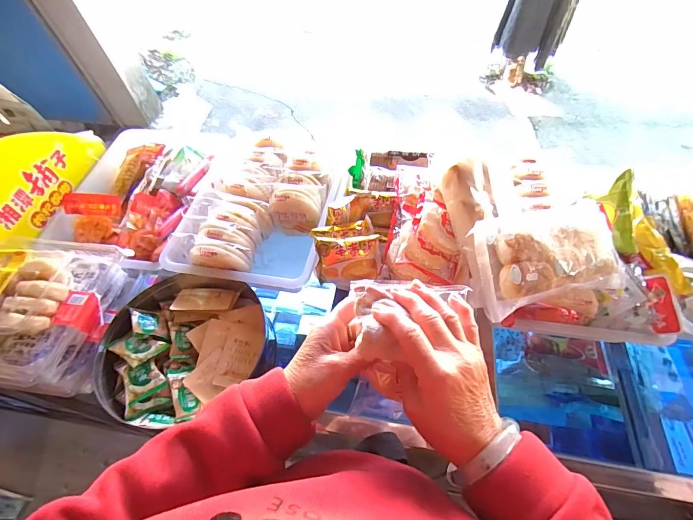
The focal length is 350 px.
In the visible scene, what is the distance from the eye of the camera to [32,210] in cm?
60.6

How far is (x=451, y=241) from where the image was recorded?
1.546ft

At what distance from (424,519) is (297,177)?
520mm

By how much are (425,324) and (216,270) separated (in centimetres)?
38.1

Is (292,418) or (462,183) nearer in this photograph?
(292,418)

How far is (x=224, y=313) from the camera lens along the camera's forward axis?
0.537m

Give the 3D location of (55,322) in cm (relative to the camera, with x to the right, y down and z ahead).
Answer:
(-38.0, 8.2, 46.3)

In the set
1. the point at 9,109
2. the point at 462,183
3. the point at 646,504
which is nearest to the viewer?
the point at 462,183

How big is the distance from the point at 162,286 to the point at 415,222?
0.408 m

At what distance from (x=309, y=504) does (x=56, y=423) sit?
1.363 meters

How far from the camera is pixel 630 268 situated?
1.635 feet

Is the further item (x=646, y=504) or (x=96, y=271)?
(x=646, y=504)

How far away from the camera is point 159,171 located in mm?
699

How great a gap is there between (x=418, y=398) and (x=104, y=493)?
238mm

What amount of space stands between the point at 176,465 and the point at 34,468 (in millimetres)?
1382

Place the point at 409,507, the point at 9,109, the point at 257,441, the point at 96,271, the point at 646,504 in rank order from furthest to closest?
1. the point at 646,504
2. the point at 9,109
3. the point at 96,271
4. the point at 257,441
5. the point at 409,507

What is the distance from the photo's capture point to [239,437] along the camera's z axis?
0.276 metres

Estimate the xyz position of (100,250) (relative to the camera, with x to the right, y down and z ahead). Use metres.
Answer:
(-0.390, -0.014, 0.562)

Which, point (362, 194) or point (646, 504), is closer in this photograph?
point (362, 194)

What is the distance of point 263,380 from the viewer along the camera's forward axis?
308 mm

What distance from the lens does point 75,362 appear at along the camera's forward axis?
1.591ft

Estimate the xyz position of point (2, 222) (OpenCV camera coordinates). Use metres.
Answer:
(-0.543, -0.059, 0.559)

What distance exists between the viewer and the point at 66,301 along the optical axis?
0.474m
